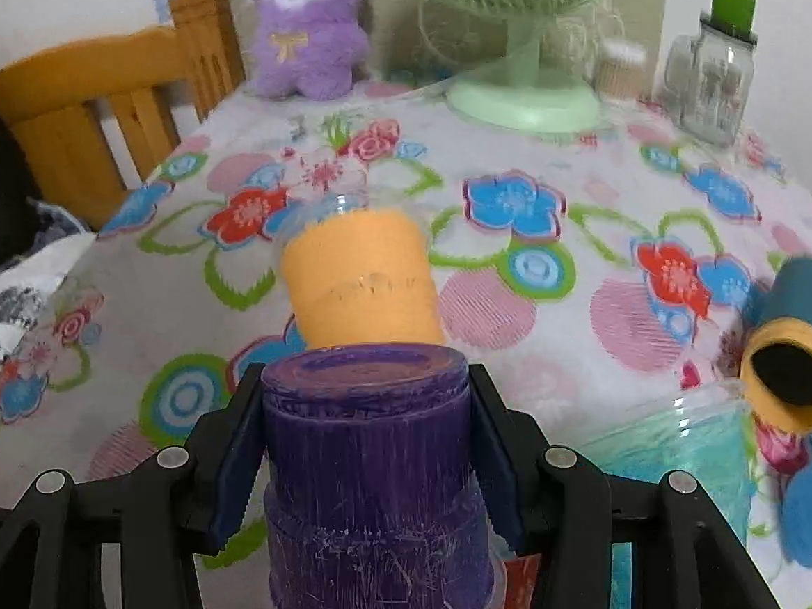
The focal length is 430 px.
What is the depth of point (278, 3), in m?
0.395
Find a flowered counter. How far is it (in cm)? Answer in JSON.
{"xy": [599, 236], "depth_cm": 25.6}
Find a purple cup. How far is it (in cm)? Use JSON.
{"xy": [373, 494], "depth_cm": 8.1}
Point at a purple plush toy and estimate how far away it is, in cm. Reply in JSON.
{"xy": [307, 14], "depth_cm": 39.2}
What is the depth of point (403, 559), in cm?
7.8
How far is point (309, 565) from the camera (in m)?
0.081
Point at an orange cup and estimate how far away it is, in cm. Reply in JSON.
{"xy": [362, 278], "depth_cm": 16.3}
